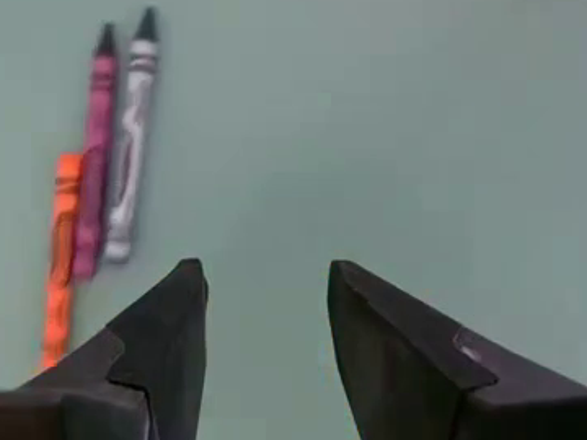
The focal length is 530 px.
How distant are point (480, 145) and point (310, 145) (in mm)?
60

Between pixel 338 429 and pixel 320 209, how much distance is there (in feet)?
0.27

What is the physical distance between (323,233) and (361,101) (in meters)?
0.05

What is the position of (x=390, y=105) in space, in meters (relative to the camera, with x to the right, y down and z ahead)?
(0.034, -0.041, 0.193)

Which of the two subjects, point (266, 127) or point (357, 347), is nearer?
point (357, 347)

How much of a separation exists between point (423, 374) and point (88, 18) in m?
0.17

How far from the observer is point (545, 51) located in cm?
19.7

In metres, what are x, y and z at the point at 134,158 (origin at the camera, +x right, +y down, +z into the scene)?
(-0.057, -0.022, 0.184)

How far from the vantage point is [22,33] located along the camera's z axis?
177 mm

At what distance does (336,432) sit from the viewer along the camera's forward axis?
0.20 metres

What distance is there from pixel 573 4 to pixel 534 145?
0.169 feet

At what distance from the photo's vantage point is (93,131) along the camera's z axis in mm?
180

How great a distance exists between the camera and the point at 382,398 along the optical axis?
8.2cm

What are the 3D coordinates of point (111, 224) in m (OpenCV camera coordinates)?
(-0.066, 0.002, 0.184)

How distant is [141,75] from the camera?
18.2cm

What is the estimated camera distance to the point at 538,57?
0.20 meters

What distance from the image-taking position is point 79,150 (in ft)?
0.60

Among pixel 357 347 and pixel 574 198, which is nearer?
pixel 357 347

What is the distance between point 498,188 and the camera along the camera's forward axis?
20.0 cm

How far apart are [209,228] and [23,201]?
6.9 centimetres

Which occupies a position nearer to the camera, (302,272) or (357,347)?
(357,347)
